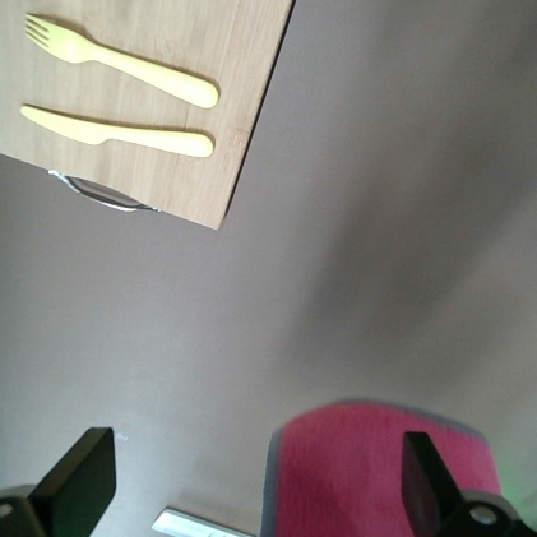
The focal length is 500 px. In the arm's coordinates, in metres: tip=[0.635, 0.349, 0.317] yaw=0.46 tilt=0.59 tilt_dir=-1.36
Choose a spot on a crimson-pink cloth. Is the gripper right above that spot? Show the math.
Crimson-pink cloth: pixel (333, 504)
Going straight down, the gripper lands at: (337, 95)
Gap right in the image ~ 0.025 m
Gap up in the image ~ -0.047 m
Image right, in the arm's axes = (cos(yaw), sin(yaw)) = (cos(0.46), sin(0.46)) = (0.896, 0.444)
Image up, in the arm's axes = (-sin(yaw), cos(yaw)) = (-0.444, 0.896)
Move = gap right * image right + gap up * image up = 0.025 * (0.896, 0.444) + (-0.047) * (-0.444, 0.896) = (0.043, -0.031) m
Target = tip + move = (0.635, 0.349) + (0.043, -0.031) = (0.678, 0.318) m
Length of the move = sqrt(0.043**2 + (-0.031)**2) = 0.053 m
Lined up (within 0.02 m)? 0.053 >= 0.02, so no
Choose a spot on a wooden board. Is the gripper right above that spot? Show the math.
Wooden board: pixel (213, 23)
Going straight down, the gripper lands at: (337, 95)
Gap right in the image ~ -0.095 m
Gap up in the image ~ 0.056 m
Image right, in the arm's axes = (cos(yaw), sin(yaw)) = (cos(0.46), sin(0.46)) = (0.896, 0.444)
Image up, in the arm's axes = (-sin(yaw), cos(yaw)) = (-0.444, 0.896)
Move = gap right * image right + gap up * image up = -0.095 * (0.896, 0.444) + 0.056 * (-0.444, 0.896) = (-0.110, 0.008) m
Target = tip + move = (0.635, 0.349) + (-0.110, 0.008) = (0.525, 0.357) m
Length of the move = sqrt((-0.110)**2 + 0.008**2) = 0.110 m
Lined up (within 0.02 m)? 0.110 >= 0.02, so no
